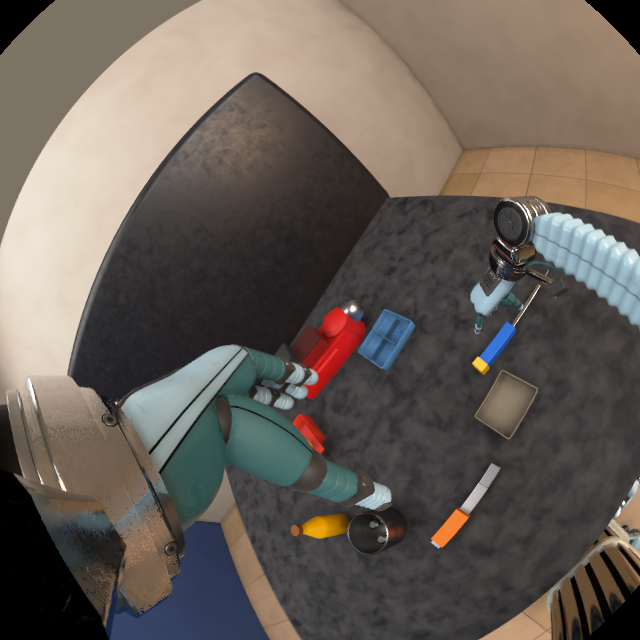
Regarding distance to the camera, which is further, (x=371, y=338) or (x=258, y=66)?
(x=258, y=66)

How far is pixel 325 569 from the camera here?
0.47 meters

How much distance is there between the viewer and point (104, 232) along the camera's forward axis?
0.93 metres

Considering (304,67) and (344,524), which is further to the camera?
(304,67)

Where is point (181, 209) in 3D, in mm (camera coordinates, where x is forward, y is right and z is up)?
(888, -594, 474)

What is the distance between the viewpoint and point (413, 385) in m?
0.61

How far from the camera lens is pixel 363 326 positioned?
83.0cm

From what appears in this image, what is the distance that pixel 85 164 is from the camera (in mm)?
727

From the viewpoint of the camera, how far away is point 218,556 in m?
1.56

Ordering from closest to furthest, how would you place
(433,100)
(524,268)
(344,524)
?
(524,268) → (344,524) → (433,100)

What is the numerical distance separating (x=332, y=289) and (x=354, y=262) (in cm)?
15.2

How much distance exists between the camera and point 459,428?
1.538ft

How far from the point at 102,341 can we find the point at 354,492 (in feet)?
4.26

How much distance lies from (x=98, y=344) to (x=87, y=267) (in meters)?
0.47

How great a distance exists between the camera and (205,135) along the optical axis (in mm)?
808

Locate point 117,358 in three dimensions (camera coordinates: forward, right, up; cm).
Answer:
(92.4, -98.0, -18.6)

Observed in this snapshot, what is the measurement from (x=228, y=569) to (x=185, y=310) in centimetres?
254.7

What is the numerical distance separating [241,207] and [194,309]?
0.51 meters

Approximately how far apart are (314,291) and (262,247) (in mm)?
372

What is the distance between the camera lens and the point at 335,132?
134.6cm

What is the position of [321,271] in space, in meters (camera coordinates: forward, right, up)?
(1.314, 0.008, 0.258)

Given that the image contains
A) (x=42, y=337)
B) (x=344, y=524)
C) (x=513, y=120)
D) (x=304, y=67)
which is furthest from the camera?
(x=513, y=120)

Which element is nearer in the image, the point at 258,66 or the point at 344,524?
the point at 344,524
